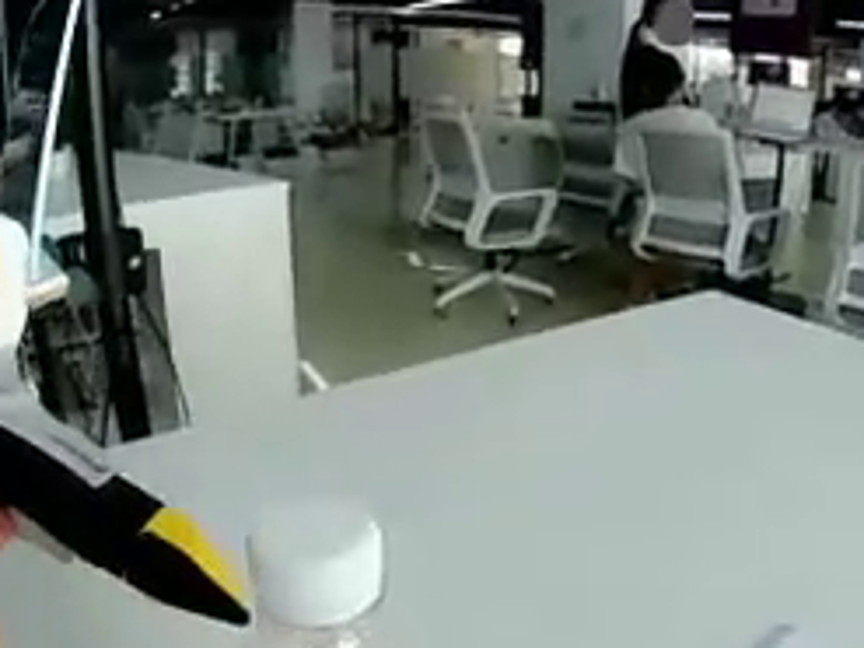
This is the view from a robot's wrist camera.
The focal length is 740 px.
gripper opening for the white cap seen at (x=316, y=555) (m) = 0.030
